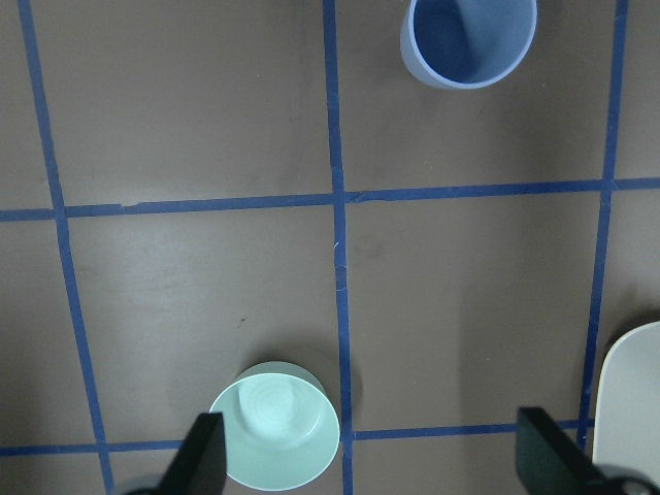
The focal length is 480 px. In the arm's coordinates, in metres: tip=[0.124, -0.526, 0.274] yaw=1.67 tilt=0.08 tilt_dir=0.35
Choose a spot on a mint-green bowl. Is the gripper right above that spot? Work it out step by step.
Mint-green bowl: pixel (278, 411)
Where the gripper would land: (341, 258)
Error right in the image ≈ -0.064 m
Error up in the image ≈ -0.152 m
Image right, in the arm's axes = (cos(yaw), sin(yaw)) = (cos(1.67), sin(1.67)) = (-0.099, 0.995)
Image up, in the arm's axes = (-sin(yaw), cos(yaw)) = (-0.995, -0.099)
Move = error right × image right + error up × image up = -0.064 × (-0.099, 0.995) + (-0.152) × (-0.995, -0.099) = (0.158, -0.049) m
New position = tip + move = (0.124, -0.526) + (0.158, -0.049) = (0.282, -0.575) m
Length of the move = √(0.158² + (-0.049)²) = 0.165 m
Lined up (within 0.02 m)? 0.165 ≥ 0.02, so no
